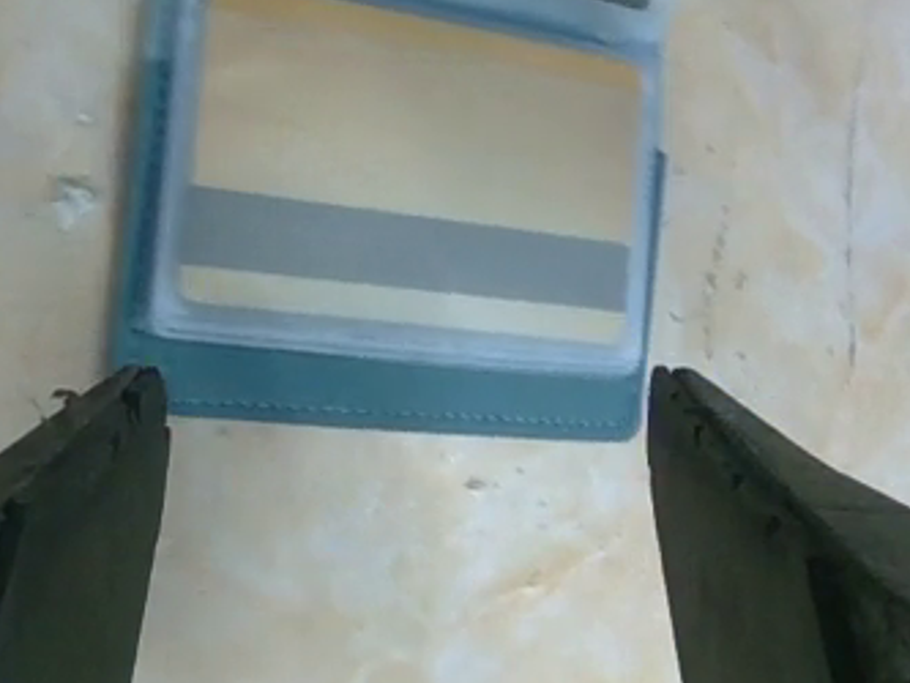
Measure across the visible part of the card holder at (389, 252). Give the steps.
Real size ≈ 9.9 cm
Edge pixels: (143, 71), (658, 115)
Apparent size = sqrt((658 - 143)^2 + (115 - 71)^2) = 517 px
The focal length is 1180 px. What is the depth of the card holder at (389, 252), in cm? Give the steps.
Distance from the camera = focal length * real size / apparent size = 1180 * 9.9 / 517 = 22.6 cm
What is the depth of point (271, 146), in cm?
20.1
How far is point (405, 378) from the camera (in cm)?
21.1
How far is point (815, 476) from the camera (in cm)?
11.1
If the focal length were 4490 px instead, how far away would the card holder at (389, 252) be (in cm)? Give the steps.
Distance from the camera = focal length * real size / apparent size = 4490 * 9.9 / 517 = 86.0 cm
